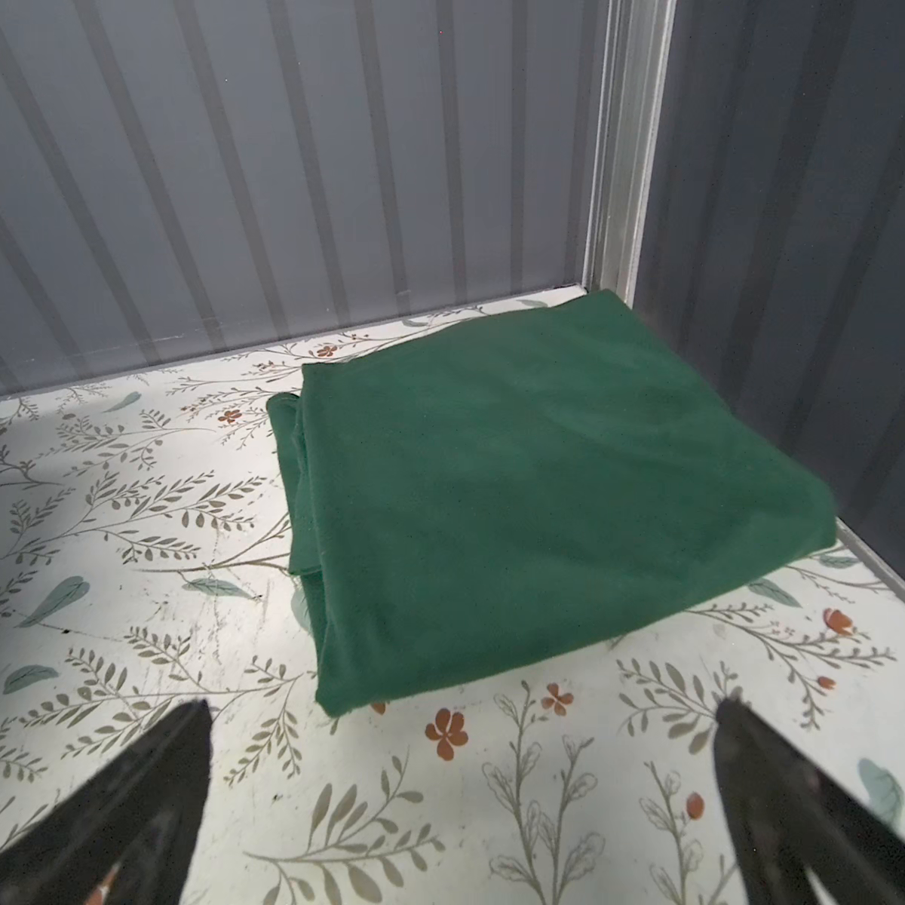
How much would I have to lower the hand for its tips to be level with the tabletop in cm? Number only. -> 11.1
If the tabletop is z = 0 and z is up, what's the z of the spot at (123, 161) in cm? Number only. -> 13.1
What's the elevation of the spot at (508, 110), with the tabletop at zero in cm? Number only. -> 13.0
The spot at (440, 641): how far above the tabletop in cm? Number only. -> 3.9
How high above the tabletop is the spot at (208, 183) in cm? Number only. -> 11.0
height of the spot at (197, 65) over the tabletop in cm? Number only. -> 17.8
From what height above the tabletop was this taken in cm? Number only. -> 21.1
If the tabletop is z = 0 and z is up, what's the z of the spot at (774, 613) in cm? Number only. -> 0.0
